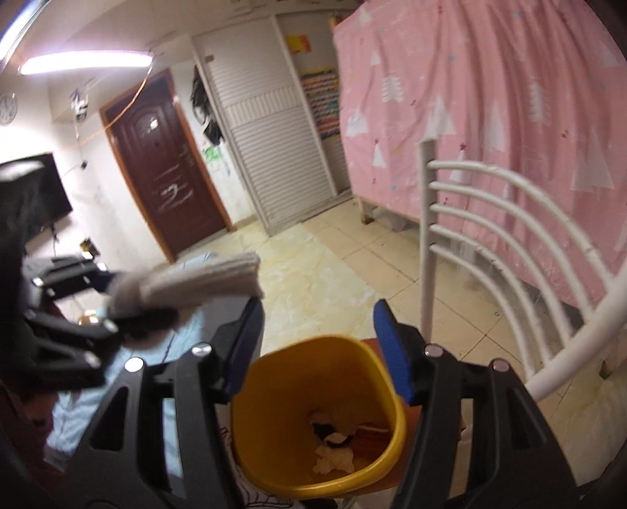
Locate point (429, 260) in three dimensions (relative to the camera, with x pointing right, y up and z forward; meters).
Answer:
(0.196, -0.024, 0.393)

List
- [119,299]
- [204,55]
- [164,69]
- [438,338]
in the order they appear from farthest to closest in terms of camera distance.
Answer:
[164,69] > [204,55] > [438,338] > [119,299]

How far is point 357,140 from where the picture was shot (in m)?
1.43

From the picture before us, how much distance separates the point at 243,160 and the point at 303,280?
1.11 meters

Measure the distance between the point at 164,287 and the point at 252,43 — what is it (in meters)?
2.23

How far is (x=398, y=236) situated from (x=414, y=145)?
67.9cm

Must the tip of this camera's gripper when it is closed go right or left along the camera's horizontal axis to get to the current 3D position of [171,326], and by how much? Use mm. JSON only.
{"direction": "left", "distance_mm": 95}

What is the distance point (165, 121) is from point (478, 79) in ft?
8.72

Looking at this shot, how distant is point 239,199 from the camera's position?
253.7 cm

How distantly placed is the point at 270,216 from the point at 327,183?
1.987 feet

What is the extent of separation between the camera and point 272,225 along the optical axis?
2.16m

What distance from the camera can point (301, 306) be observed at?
1320mm

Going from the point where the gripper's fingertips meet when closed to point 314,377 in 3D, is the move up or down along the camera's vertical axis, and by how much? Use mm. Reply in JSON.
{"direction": "down", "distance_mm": 185}

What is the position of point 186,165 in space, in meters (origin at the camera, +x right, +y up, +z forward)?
(-1.402, 0.864, 2.201)

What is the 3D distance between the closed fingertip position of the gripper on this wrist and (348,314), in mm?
1097

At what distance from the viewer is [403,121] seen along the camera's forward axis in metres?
1.07

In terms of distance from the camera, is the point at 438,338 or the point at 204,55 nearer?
the point at 438,338

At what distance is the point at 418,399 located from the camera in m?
0.06

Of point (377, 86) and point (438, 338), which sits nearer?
point (438, 338)

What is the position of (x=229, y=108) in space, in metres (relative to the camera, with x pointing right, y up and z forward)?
(-0.708, 1.107, 1.614)

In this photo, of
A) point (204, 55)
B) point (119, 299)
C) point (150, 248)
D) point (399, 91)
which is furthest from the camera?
point (150, 248)

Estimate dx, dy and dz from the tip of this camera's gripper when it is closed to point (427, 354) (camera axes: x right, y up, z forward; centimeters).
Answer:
(3.7, -0.1, -5.7)

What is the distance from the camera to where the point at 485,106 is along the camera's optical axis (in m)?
0.64

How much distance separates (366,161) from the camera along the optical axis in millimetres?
1438

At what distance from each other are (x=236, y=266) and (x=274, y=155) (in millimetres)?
1998

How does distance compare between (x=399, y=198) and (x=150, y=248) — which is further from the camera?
(x=150, y=248)

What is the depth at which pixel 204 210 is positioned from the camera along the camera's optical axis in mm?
2448
